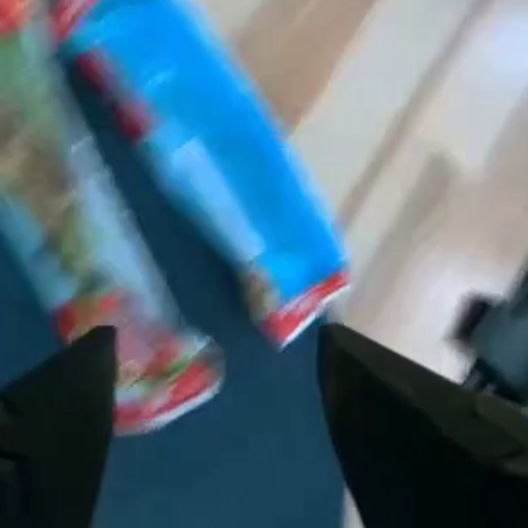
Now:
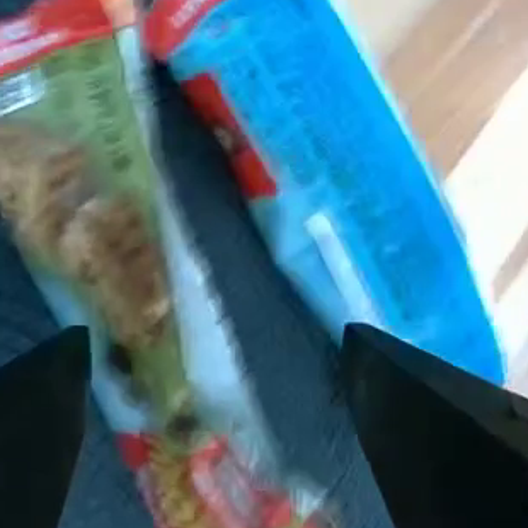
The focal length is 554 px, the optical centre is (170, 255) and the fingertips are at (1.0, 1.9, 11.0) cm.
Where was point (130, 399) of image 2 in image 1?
[62, 273]
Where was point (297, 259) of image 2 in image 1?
[173, 185]
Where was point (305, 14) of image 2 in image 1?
[154, 10]
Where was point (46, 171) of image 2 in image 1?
out of view
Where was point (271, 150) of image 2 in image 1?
[142, 106]
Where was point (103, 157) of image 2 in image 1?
[28, 111]
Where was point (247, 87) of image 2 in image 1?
[124, 58]
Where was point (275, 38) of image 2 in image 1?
[139, 23]
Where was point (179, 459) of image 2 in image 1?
[91, 306]
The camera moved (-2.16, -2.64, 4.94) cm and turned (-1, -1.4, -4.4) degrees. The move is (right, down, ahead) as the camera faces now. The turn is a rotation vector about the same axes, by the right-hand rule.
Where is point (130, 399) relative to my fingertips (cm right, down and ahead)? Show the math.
In image 1: (62, 273)
Lens distortion: small
Without the rotation = (62, 273) rotated by (1, 1.4, 4.4) degrees = (75, 255)
Shift in y = 255 − 399 = -144 px
Pixels from centre = 255 − 255 = 0 px
Depth = (focal length × move down − pixels from centre × move ahead) ÷ shift = (554 × (-2.64) − 0 × 4.94) ÷ (-144) = (-1462.56 − 0) ÷ (-144) = -1462.56 ÷ (-144) = 10.2 cm
Right of the camera = (x − centre x) × depth ÷ focal length = (130 − 170) × 10.2 ÷ 554 = -0.7 cm
Down from the camera = (y − centre y) × depth ÷ focal length = (399 − 255) × 10.2 ÷ 554 = 2.7 cm
From the fingertips = (right, down, depth) − fingertips = (-0.7, 2.7, 10.2) − (1.0, 1.9, 11.0) = (-1.7, 0.8, -0.8) cm
Would closing now pinch that exact spot? yes
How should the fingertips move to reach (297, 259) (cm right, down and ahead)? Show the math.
In image 1: (173, 185)
Lens distortion: small
Without the rotation = (173, 185) rotated by (1, 1.4, 4.4) degrees = (192, 176)
Shift in x = 192 − 297 = -105 px
Pixels from centre = 192 − 170 = 22 px
Depth = (focal length × move right − pixels from centre × move ahead) ÷ shift = (554 × (-2.16) − 22 × 4.94) ÷ (-105) = (-1196.64 − 108.68) ÷ (-105) = -1305.32 ÷ (-105) = 12.4 cm
Right of the camera = (x − centre x) × depth ÷ focal length = (297 − 170) × 12.4 ÷ 554 = 2.8 cm
Down from the camera = (y − centre y) × depth ÷ focal length = (259 − 255) × 12.4 ÷ 554 = 0.1 cm
From the fingertips = (right, down, depth) − fingertips = (2.8, 0.1, 12.4) − (1.0, 1.9, 11.0) = (1.8, -1.8, 1.4) cm
Would closing now pinch that exact spot? no
